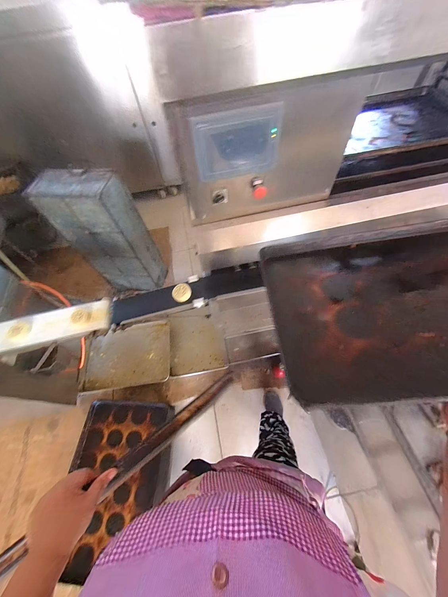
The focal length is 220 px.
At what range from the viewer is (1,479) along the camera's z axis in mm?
1156

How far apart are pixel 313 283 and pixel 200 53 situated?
50.4 cm

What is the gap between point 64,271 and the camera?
1942 mm

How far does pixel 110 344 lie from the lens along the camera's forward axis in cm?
150.4

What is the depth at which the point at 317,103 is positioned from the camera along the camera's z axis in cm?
53.8

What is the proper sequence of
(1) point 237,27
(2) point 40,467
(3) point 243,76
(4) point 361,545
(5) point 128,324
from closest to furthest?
(1) point 237,27, (3) point 243,76, (5) point 128,324, (4) point 361,545, (2) point 40,467

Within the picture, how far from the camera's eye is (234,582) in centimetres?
19.3

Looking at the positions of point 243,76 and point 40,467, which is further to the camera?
point 40,467

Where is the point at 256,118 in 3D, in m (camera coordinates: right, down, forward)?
(0.079, -0.435, 0.532)

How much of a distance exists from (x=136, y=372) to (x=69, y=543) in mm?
1125

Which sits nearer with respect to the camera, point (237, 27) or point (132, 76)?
point (237, 27)

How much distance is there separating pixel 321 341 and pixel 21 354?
3.810 feet

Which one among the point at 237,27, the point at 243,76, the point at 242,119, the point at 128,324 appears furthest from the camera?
the point at 128,324

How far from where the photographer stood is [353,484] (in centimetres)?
94.0

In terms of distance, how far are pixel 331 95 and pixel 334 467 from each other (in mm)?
1363

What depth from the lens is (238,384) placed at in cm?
134.8

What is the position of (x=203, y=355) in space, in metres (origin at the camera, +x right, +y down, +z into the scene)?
(-0.134, 0.376, 1.445)

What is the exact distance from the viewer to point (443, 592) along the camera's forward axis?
0.27 m

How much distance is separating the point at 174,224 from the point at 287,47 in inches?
88.77

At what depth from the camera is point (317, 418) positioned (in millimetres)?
1082

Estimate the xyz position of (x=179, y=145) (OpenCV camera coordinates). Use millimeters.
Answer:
(-111, -385, 553)

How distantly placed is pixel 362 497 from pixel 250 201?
56.81 inches

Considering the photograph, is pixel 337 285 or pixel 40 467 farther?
pixel 40 467
